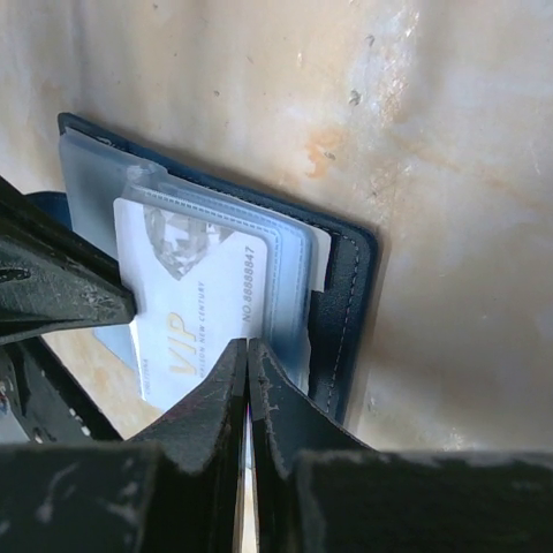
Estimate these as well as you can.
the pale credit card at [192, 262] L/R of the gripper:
left
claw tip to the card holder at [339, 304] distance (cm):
3.4
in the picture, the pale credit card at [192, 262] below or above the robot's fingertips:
above
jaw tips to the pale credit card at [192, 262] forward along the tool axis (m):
0.020
